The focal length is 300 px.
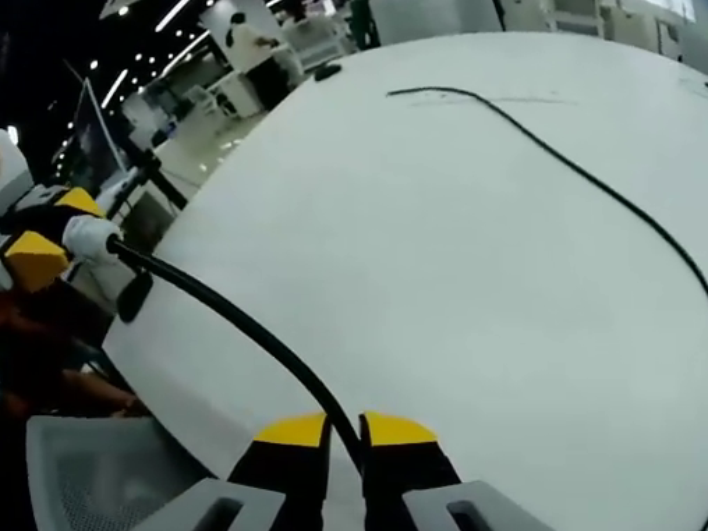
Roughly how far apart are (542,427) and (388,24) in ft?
4.00

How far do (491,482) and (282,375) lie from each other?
18.7 centimetres

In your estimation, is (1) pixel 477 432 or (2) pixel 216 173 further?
(2) pixel 216 173

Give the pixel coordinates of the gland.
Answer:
(84, 237)

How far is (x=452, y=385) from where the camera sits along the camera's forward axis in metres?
0.18

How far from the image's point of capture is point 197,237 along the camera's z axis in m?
0.46

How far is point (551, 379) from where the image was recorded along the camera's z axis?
6.11 inches

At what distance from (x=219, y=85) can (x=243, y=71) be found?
96.7 centimetres

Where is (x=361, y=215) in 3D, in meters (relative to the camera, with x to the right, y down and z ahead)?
(0.009, -0.055, 0.324)

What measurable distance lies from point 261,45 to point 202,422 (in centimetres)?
362.3

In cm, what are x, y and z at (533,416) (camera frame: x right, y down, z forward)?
(11.8, 9.5, 14.7)

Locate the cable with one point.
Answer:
(240, 321)

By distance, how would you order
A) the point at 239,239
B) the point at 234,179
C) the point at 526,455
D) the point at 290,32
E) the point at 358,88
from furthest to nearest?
the point at 290,32 > the point at 358,88 > the point at 234,179 > the point at 239,239 > the point at 526,455

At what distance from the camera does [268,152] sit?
55.8cm

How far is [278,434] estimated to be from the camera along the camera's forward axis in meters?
0.08

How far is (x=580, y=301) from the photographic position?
6.89 inches

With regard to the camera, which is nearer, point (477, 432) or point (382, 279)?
point (477, 432)

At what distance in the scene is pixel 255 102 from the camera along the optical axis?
3.44m

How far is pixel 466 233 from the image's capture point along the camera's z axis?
256 millimetres
